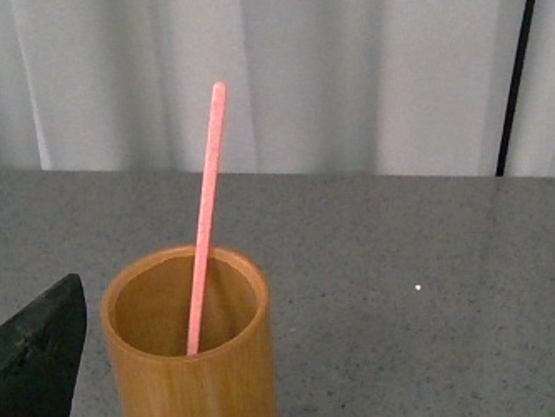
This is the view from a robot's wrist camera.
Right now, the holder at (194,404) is 0.225 m from the gripper tips.
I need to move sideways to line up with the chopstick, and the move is 0.052 m to the left.
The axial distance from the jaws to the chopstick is 0.206 m.
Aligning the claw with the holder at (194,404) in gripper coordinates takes 0.052 m to the left and 0.180 m down.
